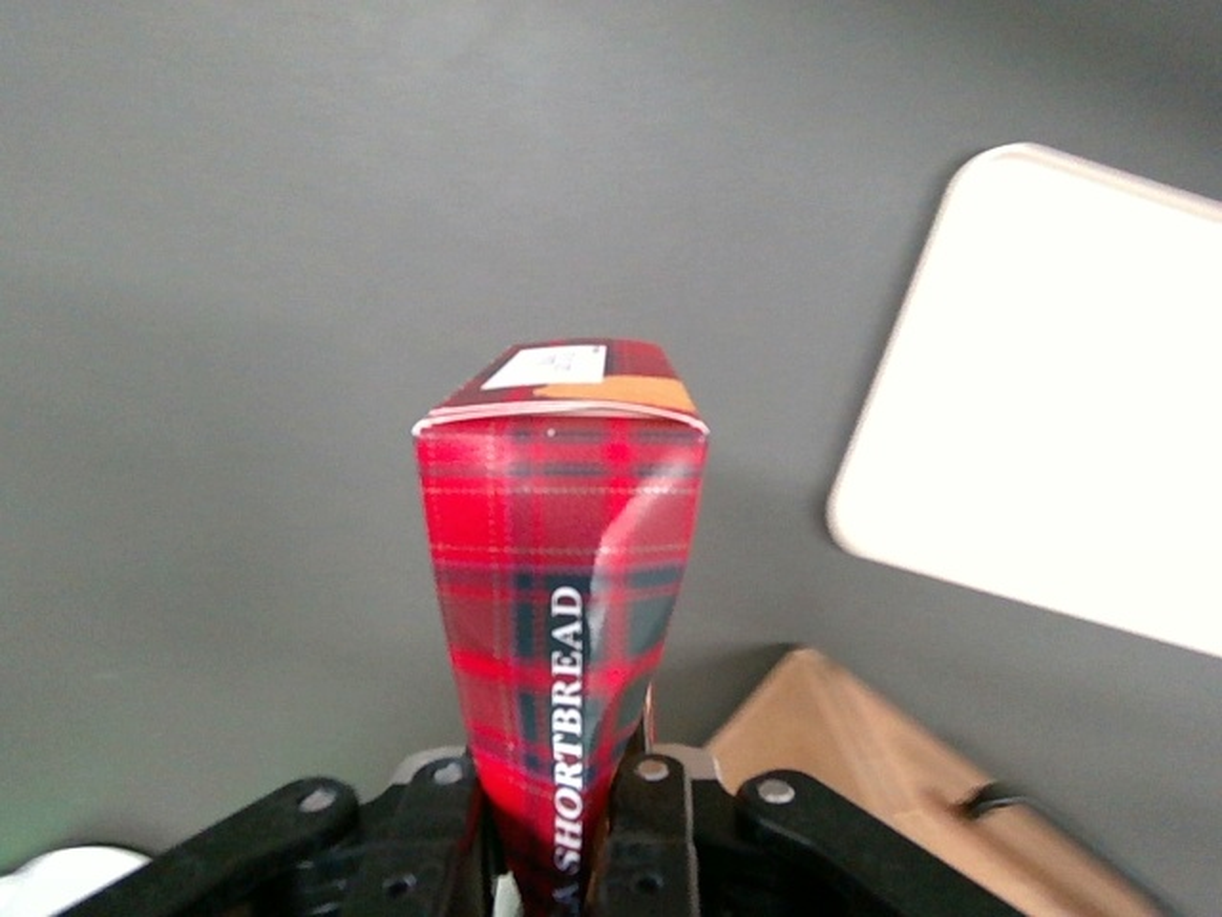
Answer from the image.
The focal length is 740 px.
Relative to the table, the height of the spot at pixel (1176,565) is 0.000 m.
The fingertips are 0.330 m off the table.
